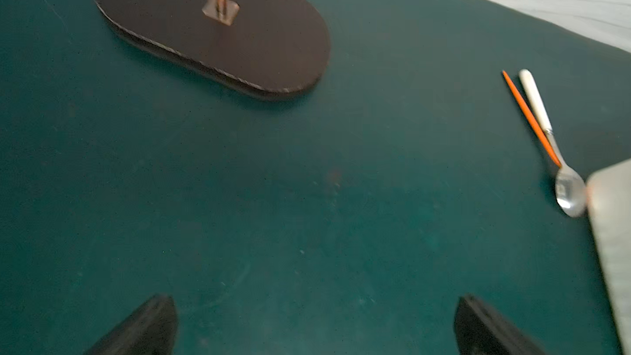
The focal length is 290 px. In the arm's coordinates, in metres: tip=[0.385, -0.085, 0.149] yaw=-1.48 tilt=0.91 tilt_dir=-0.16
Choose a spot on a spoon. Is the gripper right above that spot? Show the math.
Spoon: at (570, 189)
Spot straight below the gripper: (261, 296)
Error right in the image: about 0.341 m
Error up in the image: about 0.098 m
Image right, in the arm's axes = (cos(yaw), sin(yaw)) = (cos(-1.48), sin(-1.48)) = (0.091, -0.996)
Image up, in the arm's axes = (-sin(yaw), cos(yaw)) = (0.996, 0.091)
Move = error right * image right + error up * image up = 0.341 * (0.091, -0.996) + 0.098 * (0.996, 0.091) = (0.129, -0.331) m
Target = tip + move = (0.385, -0.085) + (0.129, -0.331) = (0.514, -0.416) m
Distance to move = sqrt(0.129^2 + (-0.331)^2) = 0.355 m
Lined up (within 0.02 m)? 0.355 >= 0.02, so no
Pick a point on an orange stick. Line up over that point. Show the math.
Orange stick: at (520, 101)
Spot straight below the gripper: (261, 296)
Error right in the image: about 0.305 m
Error up in the image: about 0.201 m
Image right, in the arm's axes = (cos(yaw), sin(yaw)) = (cos(-1.48), sin(-1.48)) = (0.091, -0.996)
Image up, in the arm's axes = (-sin(yaw), cos(yaw)) = (0.996, 0.091)
Move = error right * image right + error up * image up = 0.305 * (0.091, -0.996) + 0.201 * (0.996, 0.091) = (0.228, -0.285) m
Target = tip + move = (0.385, -0.085) + (0.228, -0.285) = (0.613, -0.370) m
Distance to move = sqrt(0.228^2 + (-0.285)^2) = 0.365 m
Lined up to begin with (within 0.02 m)? 0.365 >= 0.02, so no
